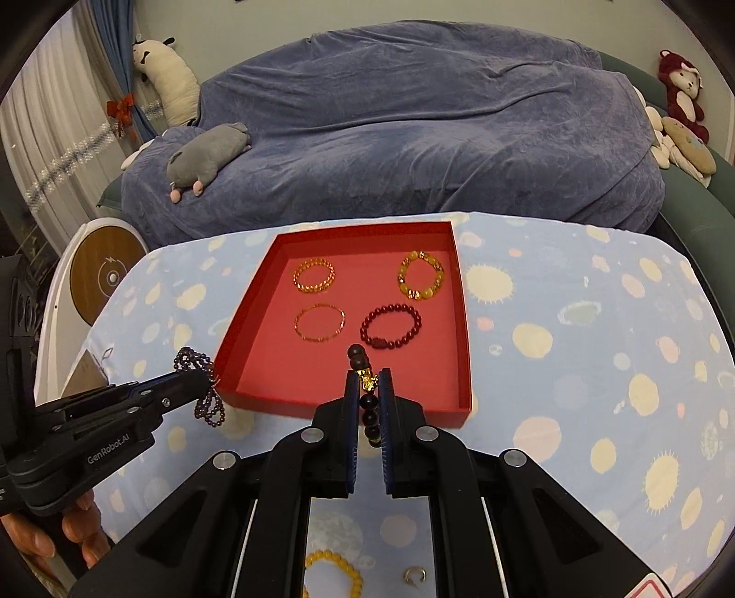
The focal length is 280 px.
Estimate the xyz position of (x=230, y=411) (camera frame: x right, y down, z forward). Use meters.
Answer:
(-0.151, 0.111, 0.270)

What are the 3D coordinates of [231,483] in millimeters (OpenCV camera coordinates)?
(-33, 41, 53)

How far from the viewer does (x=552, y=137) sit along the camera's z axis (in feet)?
2.26

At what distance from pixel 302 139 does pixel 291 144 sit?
5.6cm

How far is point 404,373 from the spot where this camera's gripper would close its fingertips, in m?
0.15

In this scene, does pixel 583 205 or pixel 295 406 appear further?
pixel 583 205

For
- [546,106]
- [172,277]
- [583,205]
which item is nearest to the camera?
[172,277]

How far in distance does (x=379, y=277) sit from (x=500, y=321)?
159 millimetres

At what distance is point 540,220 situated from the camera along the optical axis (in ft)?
1.29

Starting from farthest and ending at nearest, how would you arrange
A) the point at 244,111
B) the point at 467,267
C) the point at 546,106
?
1. the point at 244,111
2. the point at 546,106
3. the point at 467,267

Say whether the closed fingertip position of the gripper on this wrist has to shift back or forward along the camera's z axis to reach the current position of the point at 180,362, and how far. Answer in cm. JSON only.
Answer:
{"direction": "forward", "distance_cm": 3.3}

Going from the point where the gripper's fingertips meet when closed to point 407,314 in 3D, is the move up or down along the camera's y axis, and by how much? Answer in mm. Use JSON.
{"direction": "up", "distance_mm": 30}

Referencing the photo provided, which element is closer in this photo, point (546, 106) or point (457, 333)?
point (457, 333)

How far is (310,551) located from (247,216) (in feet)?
3.21

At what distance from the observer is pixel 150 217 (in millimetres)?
935

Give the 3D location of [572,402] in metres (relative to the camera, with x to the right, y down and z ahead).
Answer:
(0.196, 0.090, 0.214)

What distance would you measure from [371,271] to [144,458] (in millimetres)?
394

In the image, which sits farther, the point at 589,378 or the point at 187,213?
the point at 187,213

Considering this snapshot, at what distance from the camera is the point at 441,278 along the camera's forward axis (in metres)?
0.33

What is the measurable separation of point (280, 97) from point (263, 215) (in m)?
0.67

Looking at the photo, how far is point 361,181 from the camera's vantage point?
789mm

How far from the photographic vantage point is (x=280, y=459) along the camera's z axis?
62 mm

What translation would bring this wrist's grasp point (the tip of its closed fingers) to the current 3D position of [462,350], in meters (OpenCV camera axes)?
(0.083, 0.001, 0.116)

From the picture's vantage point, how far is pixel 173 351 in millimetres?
340

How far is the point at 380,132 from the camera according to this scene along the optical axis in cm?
85.7

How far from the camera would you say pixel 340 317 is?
0.33 m

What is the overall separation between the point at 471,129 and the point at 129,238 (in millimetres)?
1479
